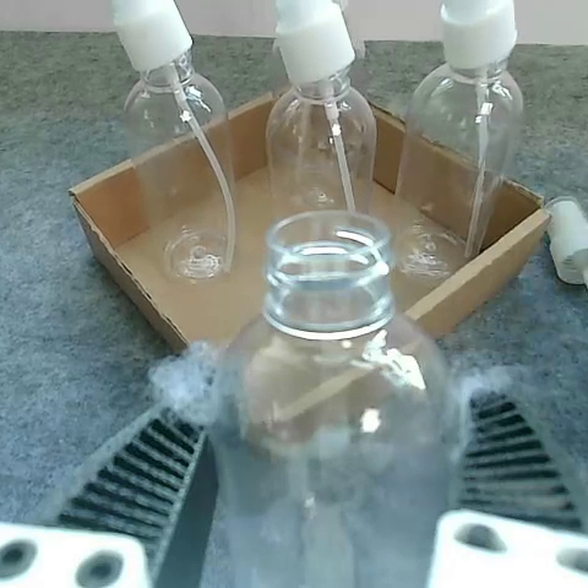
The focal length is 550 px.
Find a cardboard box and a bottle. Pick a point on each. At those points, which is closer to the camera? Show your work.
Cardboard box: pixel (208, 311), depth ≈ 26.2 cm
Bottle: pixel (174, 109), depth ≈ 21.7 cm
Compare the depths: 21.7 < 26.2
Closer: bottle
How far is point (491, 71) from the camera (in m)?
0.189
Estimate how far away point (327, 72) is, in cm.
18.3
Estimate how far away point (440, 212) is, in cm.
24.0
